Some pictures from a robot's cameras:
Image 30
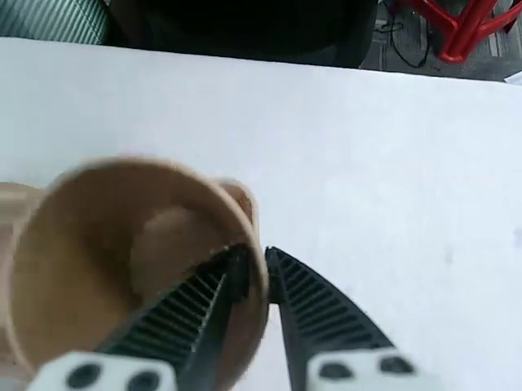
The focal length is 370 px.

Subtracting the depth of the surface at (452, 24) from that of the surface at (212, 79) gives -63 centimetres.
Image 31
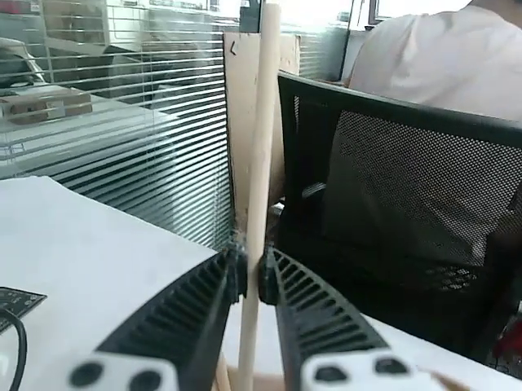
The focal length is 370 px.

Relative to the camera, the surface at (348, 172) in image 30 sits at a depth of 34 centimetres.
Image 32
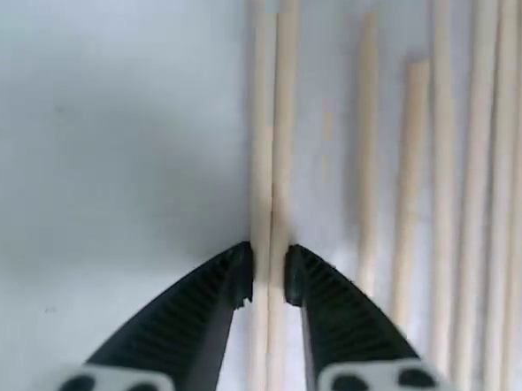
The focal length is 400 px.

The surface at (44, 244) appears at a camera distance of 13 centimetres.
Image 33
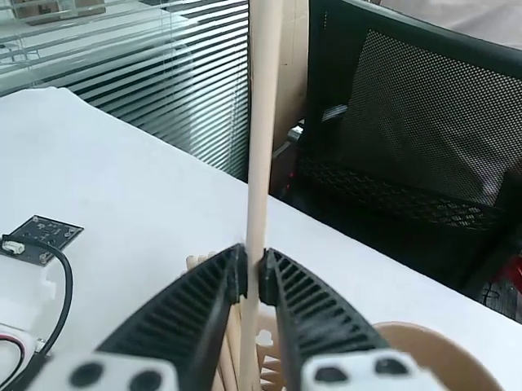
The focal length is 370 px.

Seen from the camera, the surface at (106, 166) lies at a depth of 49 centimetres.
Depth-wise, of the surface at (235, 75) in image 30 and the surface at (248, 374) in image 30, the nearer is the surface at (248, 374) in image 30.
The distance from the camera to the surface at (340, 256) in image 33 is 41 centimetres.
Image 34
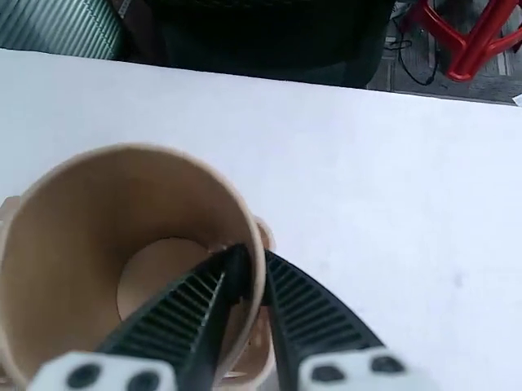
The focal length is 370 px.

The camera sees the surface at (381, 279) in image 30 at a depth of 31 centimetres.
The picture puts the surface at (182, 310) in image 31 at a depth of 10 centimetres.
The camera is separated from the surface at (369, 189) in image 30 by 34 centimetres.
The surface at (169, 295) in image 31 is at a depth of 10 centimetres.
